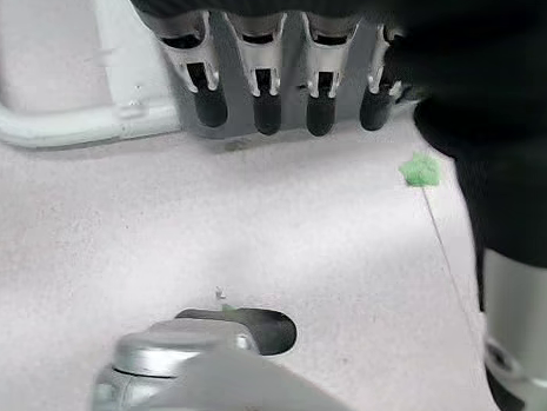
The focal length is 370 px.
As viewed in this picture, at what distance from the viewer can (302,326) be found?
0.535 meters

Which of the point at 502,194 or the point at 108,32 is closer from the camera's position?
the point at 502,194

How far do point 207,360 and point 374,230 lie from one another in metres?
0.401

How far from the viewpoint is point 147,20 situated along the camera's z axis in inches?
4.05

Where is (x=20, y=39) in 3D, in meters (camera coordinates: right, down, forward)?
(-0.364, -0.238, 0.595)

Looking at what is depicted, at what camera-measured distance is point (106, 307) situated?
52.0 cm

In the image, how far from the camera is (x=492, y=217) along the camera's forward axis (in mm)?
66

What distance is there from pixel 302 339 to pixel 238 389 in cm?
34.4

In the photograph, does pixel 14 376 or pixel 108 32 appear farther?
pixel 108 32

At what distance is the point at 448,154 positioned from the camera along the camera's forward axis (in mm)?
68

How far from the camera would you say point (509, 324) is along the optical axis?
72 mm

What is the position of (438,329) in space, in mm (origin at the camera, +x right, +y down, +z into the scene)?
(262, 197, 551)

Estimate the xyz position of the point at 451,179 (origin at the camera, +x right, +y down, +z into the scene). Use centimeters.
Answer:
(30.8, -4.5, 61.9)

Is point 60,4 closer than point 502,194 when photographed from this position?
No

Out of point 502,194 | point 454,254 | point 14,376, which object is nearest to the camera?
point 502,194

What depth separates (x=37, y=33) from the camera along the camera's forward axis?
23.62 inches

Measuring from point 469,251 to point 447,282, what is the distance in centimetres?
6.8

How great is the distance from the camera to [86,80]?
1.937 ft

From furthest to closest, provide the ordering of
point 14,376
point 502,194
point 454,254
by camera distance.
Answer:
point 454,254, point 14,376, point 502,194

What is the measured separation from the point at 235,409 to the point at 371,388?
412mm

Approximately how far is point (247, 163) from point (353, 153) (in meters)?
0.176

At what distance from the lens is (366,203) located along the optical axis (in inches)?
23.38

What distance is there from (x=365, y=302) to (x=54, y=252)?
449 mm
